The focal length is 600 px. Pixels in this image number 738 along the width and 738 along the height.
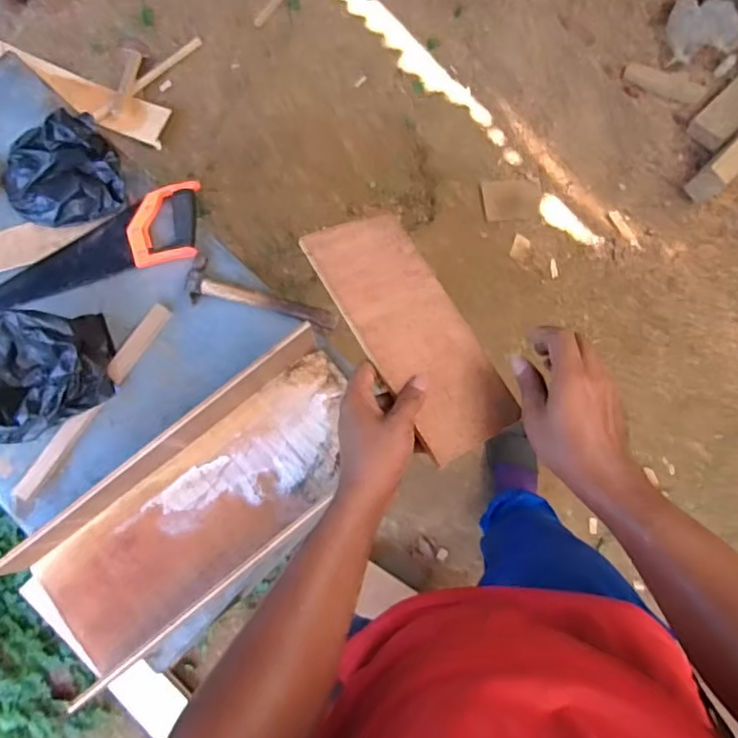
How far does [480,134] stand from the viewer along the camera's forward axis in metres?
1.64

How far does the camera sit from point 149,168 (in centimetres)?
164.4

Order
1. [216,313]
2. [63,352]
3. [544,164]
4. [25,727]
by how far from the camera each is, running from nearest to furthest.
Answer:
1. [63,352]
2. [216,313]
3. [25,727]
4. [544,164]

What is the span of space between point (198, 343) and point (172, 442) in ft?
0.53

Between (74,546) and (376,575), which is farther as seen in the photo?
(376,575)

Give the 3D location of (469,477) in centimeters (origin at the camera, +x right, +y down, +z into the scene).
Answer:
(24.5, 26.5, 147.0)

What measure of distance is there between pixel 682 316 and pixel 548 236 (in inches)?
15.45

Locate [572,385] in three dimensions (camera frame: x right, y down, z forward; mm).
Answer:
(169, 13, 499)

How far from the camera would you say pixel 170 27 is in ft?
5.60

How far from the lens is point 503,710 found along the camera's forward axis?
0.35m

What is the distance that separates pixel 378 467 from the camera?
0.50m

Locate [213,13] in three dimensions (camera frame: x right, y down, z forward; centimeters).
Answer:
(-44.4, -101.2, 171.6)

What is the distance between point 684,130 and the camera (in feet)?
5.31

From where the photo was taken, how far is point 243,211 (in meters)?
1.61

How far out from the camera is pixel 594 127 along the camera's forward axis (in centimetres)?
167.8

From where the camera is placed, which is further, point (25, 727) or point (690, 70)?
point (690, 70)

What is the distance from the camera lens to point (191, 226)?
38.61 inches

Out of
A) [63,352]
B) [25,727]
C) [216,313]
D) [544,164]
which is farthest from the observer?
[544,164]

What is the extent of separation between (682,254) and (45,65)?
1.82 metres

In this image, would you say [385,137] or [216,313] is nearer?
[216,313]

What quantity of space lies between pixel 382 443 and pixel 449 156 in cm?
130.4

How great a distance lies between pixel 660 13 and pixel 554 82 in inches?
14.73

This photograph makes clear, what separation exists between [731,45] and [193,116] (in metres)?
1.49
